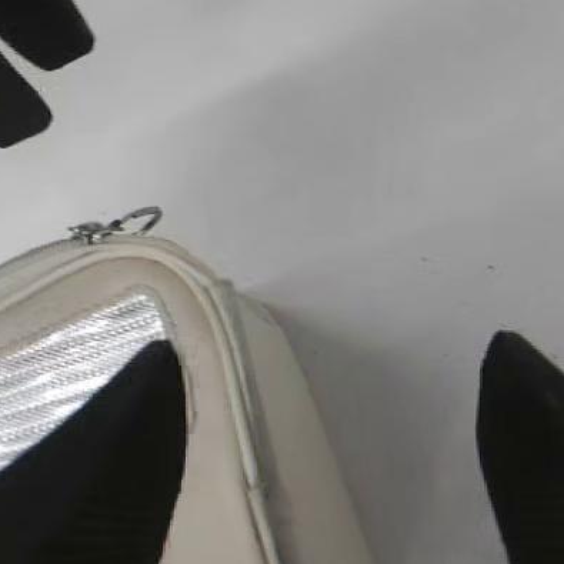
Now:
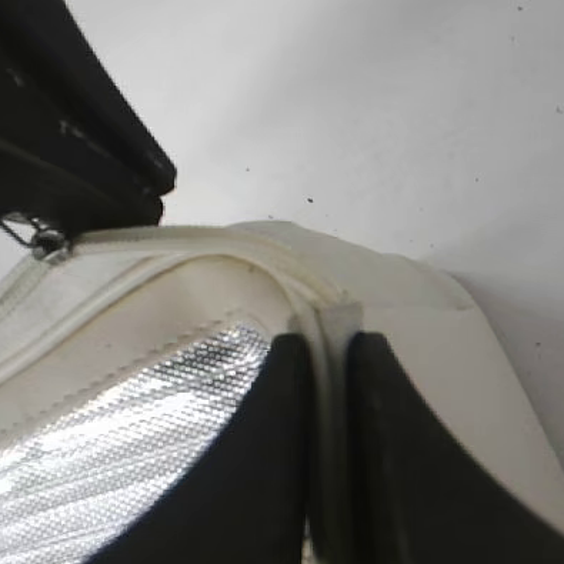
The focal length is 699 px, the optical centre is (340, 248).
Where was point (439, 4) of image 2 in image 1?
[284, 120]
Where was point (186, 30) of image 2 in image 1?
[93, 109]
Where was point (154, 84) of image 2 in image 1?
[61, 145]
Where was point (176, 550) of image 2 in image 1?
on the gripper
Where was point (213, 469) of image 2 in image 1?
on the gripper
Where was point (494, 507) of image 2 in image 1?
on the gripper
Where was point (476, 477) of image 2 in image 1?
on the gripper
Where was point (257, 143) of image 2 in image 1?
[142, 197]
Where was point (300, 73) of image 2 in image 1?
[181, 151]
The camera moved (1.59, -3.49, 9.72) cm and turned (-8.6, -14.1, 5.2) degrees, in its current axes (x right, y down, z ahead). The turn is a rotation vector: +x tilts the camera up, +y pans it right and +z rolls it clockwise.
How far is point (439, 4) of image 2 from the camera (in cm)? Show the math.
Match in image 1: (284, 120)
Lens distortion: small
Without the rotation = (284, 120) rotated by (8.6, 14.1, -5.2) degrees = (442, 4)
Disparity in x = 442 - 439 = 3 px, too small to triangulate
Depth ≈ 24.1 cm
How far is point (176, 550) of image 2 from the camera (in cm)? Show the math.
Match in image 1: it moves with the camera, so can't triangulate
Depth ≈ 6.4 cm
